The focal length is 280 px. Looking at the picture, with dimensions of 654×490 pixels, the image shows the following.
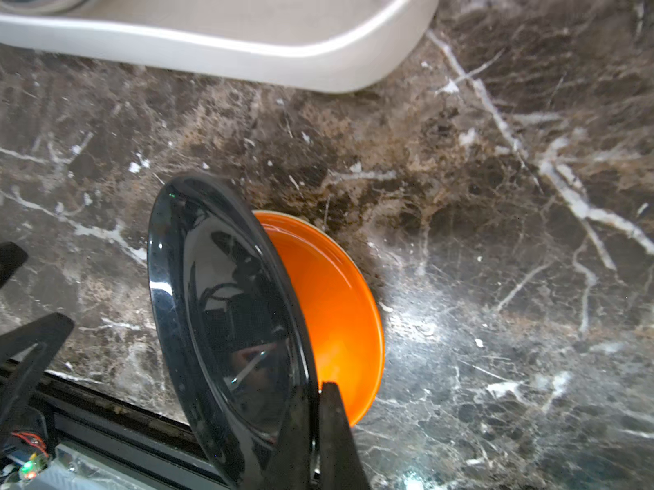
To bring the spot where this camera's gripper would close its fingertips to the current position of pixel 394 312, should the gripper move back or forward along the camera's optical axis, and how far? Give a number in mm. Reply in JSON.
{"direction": "forward", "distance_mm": 87}

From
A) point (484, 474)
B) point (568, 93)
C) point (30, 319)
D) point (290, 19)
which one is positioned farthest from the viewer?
point (30, 319)

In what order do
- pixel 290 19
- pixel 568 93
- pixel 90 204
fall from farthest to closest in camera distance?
pixel 90 204 > pixel 290 19 > pixel 568 93

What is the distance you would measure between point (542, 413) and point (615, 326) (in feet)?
0.204

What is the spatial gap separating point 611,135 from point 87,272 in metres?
0.388

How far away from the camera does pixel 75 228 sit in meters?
0.244

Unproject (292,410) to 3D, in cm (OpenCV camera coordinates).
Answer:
(-1.0, 4.4, 7.9)

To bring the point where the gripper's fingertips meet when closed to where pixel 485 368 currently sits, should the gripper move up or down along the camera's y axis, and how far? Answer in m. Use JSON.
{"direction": "down", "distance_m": 0.021}

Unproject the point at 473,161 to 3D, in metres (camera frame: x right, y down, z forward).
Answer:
(0.080, -0.043, 0.154)

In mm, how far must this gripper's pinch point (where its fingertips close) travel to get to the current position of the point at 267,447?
59

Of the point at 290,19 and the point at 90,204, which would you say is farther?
the point at 90,204

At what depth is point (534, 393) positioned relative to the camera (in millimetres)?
169

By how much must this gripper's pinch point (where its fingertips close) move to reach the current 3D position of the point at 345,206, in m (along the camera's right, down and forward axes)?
(0.016, -0.073, 0.082)

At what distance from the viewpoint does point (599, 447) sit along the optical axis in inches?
6.54

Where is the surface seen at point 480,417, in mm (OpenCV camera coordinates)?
(98, 103, 181)

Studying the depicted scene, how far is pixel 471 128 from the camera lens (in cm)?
15.1

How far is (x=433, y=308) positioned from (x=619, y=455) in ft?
0.413

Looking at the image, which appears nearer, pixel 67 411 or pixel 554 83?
pixel 554 83

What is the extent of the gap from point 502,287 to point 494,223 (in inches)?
1.40

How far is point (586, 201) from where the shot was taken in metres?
0.145

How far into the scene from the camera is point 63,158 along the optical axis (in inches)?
9.11

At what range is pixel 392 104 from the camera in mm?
158

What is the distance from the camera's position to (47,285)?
0.270 meters

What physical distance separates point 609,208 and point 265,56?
0.577 feet

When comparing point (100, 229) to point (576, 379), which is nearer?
point (576, 379)

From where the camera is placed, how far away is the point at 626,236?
14.4 centimetres

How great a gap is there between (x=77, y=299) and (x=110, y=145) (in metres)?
0.152
